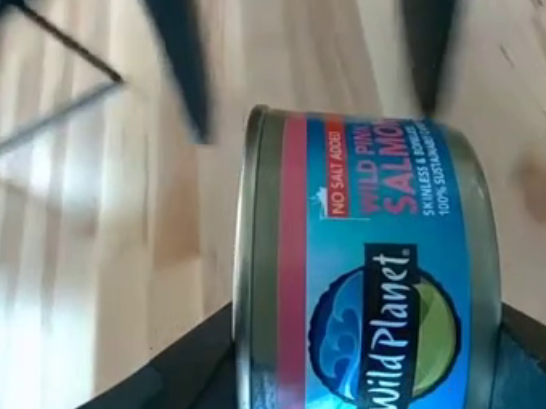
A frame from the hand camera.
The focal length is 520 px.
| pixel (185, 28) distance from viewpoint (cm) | 12.5 |
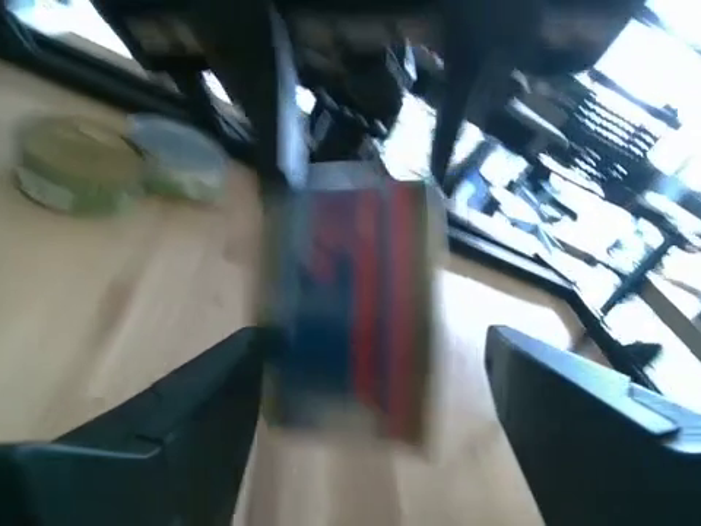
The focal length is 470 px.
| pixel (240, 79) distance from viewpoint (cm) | 14.8 |
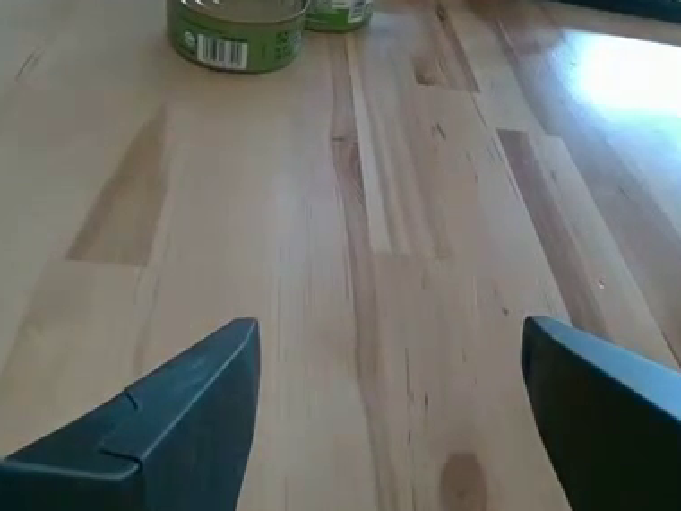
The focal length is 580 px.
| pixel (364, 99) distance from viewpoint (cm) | 35.2 |
